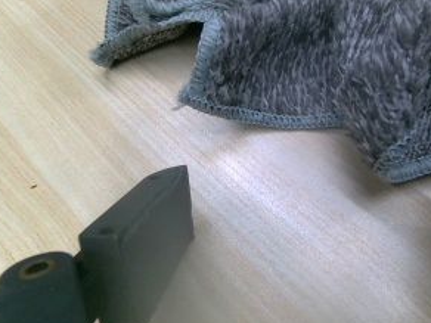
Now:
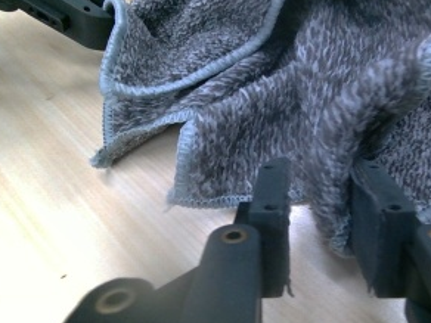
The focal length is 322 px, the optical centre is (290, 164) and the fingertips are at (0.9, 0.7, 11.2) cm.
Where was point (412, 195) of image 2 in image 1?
out of view
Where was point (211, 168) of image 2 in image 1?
[232, 72]
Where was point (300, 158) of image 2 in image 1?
[321, 86]
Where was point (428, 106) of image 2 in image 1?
out of view
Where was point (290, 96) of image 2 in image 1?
[320, 19]
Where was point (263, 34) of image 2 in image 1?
out of view
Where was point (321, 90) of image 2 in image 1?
[361, 13]
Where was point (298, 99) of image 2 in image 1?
[332, 22]
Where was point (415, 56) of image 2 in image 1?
out of view
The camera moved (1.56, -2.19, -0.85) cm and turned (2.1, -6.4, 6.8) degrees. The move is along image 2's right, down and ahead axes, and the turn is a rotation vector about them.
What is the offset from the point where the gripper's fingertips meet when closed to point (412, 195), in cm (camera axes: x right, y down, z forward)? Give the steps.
Same point in image 1: out of view, so can't triangulate
Depth by eye ≈ 9.7 cm
Right of the camera = (x - centre x) × depth / focal length = (412 - 290) × 9.7 / 322 = 3.7 cm
Down from the camera = (y - centre y) × depth / focal length = (195 - 164) × 9.7 / 322 = 0.9 cm
Offset = (right, down, depth) - fingertips = (3.7, 0.9, 9.7) - (0.9, 0.7, 11.2) = (2.8, 0.2, -1.5) cm
Between the fingers? maybe
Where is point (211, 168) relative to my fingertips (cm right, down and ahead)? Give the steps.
Same point in image 1: (232, 72)
Lens distortion: small
Without the rotation = (232, 72) rotated by (-2.1, 6.4, -6.8) degrees = (259, 91)
Parallax in y = 91 - 168 = -77 px
Pixels from centre = 91 - 164 = -73 px
Depth = (focal length × move down - pixels from centre × move ahead) / parallax = (322 × (-2.19) - (-73) × (-0.85)) / (-77) = (-705.18 - 62.05) / (-77) = -767.23 / (-77) = 10.0 cm
Right of the camera = (x - centre x) × depth / focal length = (211 - 290) × 10.0 / 322 = -2.5 cm
Down from the camera = (y - centre y) × depth / focal length = (168 - 164) × 10.0 / 322 = 0.1 cm
Offset = (right, down, depth) - fingertips = (-2.5, 0.1, 10.0) - (0.9, 0.7, 11.2) = (-3.4, -0.6, -1.2) cm
Between the fingers? maybe
